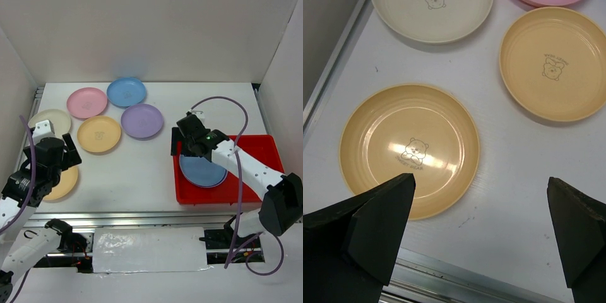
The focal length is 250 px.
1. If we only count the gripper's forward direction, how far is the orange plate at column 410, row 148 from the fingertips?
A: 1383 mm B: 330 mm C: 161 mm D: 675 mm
C: 161 mm
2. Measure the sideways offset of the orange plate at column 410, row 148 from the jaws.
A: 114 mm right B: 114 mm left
B: 114 mm left
